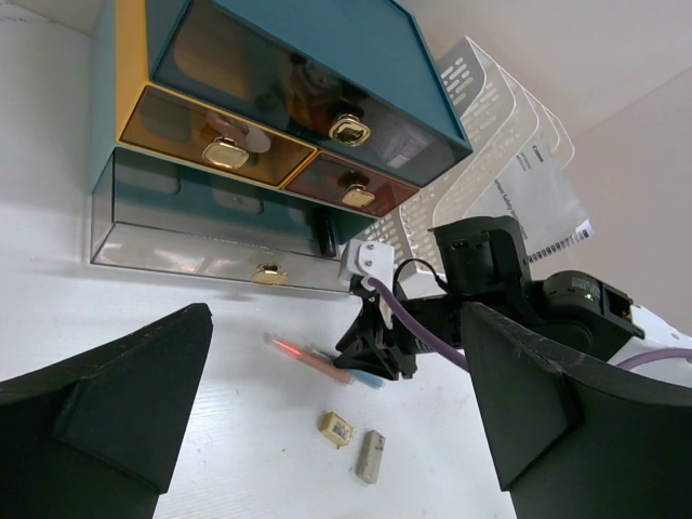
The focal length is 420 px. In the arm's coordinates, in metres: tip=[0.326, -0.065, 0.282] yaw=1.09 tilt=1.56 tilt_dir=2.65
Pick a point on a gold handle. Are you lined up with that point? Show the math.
Gold handle: pixel (347, 130)
Going straight down, the gripper lands at: (106, 460)
Error right in the image ~ 0.068 m
Error up in the image ~ 0.255 m
Image right, in the arm's axes = (cos(yaw), sin(yaw)) = (cos(1.09), sin(1.09)) = (0.462, 0.887)
Image up, in the arm's axes = (-sin(yaw), cos(yaw)) = (-0.887, 0.462)
Move = error right * image right + error up * image up = 0.068 * (0.462, 0.887) + 0.255 * (-0.887, 0.462) = (-0.195, 0.178) m
Goal = tip + move = (0.326, -0.065) + (-0.195, 0.178) = (0.131, 0.113) m
Length of the move = sqrt((-0.195)**2 + 0.178**2) = 0.264 m
Lined up (within 0.02 m)? 0.264 >= 0.02, so no
